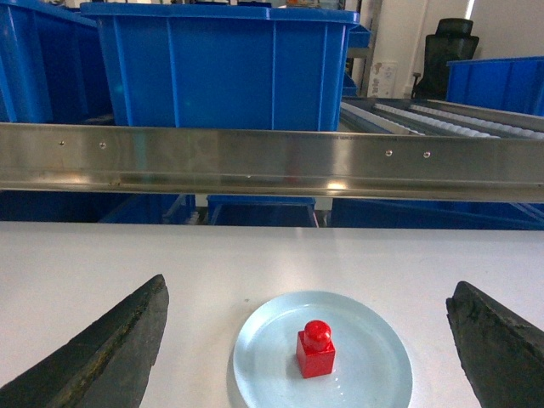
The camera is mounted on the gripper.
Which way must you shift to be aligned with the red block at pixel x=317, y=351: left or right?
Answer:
Right.
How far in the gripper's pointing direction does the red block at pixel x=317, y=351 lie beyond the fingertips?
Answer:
Approx. 14.3 cm.
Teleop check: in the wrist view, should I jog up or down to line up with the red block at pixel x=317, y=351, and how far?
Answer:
Down 21.5 cm.
